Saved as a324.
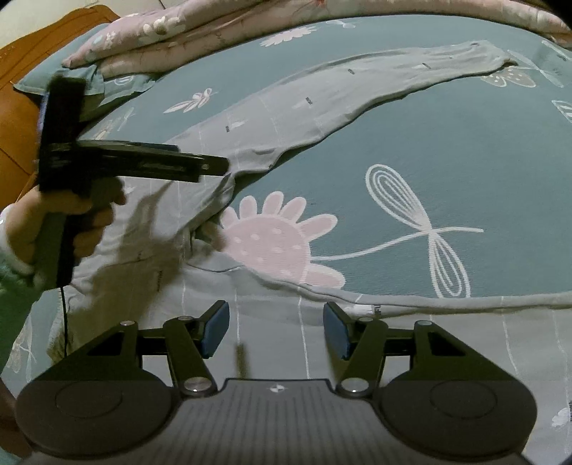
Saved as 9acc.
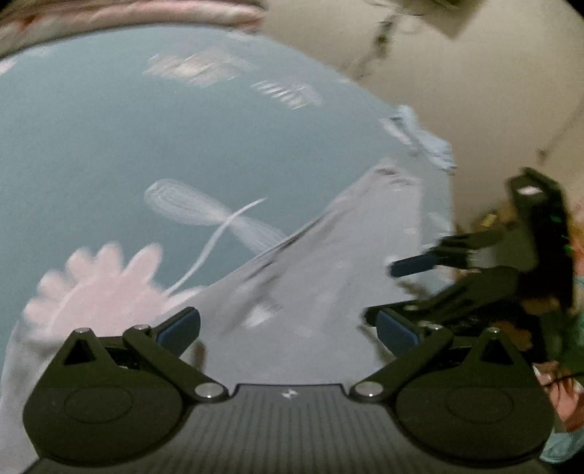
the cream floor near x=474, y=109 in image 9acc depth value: 112.9 centimeters.
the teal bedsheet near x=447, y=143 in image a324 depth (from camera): 20.6 centimeters.
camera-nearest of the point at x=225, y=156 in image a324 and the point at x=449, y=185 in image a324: The point at x=449, y=185 in image a324.
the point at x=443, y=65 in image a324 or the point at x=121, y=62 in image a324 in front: The point at x=443, y=65 in image a324.
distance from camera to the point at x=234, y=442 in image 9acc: 4.3 centimeters.
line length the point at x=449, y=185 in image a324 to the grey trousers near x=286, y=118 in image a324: 20.0 centimeters.
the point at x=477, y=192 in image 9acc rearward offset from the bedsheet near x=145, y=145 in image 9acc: 112.5 centimeters.
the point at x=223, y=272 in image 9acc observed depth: 20.7 centimeters.
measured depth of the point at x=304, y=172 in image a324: 24.5 centimeters.
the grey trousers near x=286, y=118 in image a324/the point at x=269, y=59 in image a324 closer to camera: The grey trousers near x=286, y=118 in image a324.
